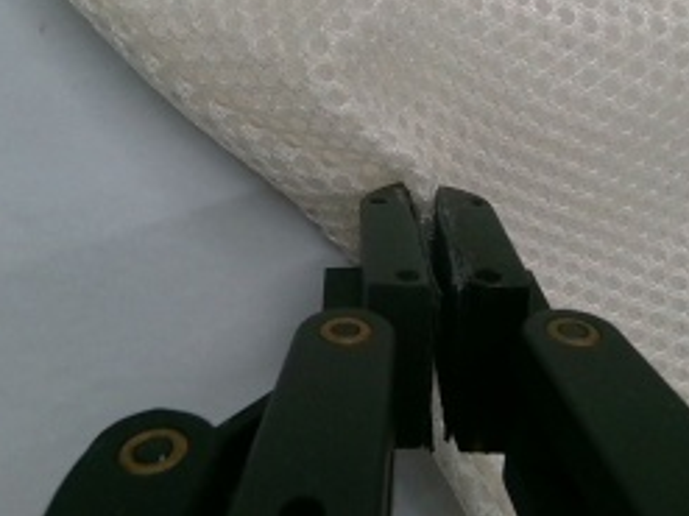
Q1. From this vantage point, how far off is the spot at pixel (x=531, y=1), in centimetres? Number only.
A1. 12.9

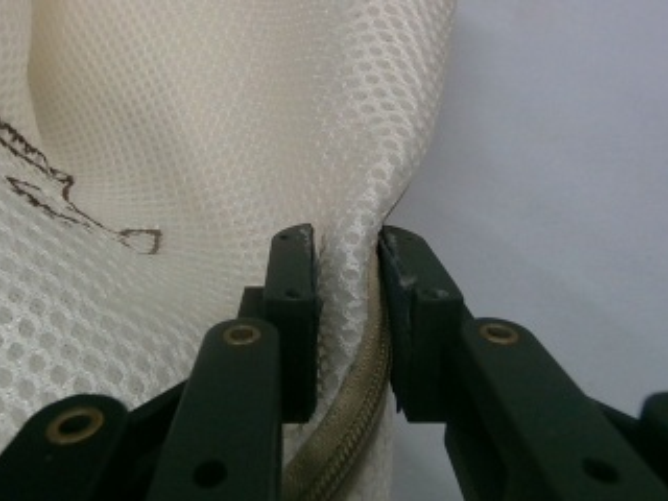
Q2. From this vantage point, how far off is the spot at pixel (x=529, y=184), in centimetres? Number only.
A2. 16.1

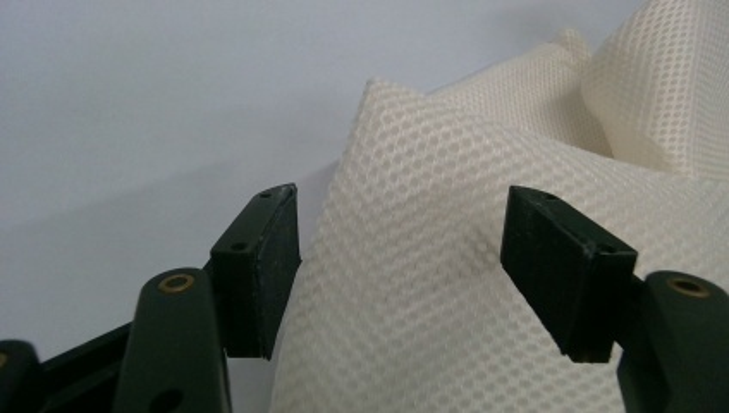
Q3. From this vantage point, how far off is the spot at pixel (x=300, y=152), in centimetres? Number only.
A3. 17.2

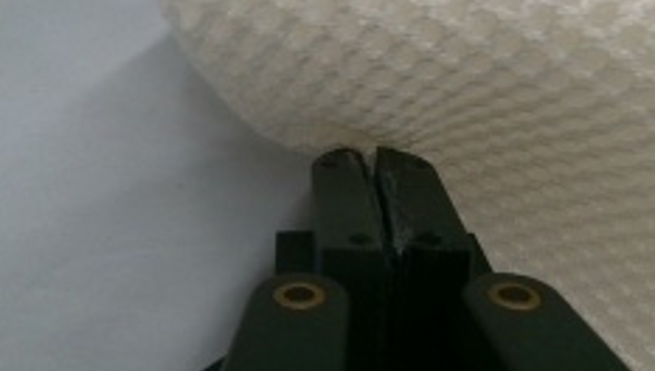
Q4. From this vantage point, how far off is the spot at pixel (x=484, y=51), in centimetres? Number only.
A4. 10.2

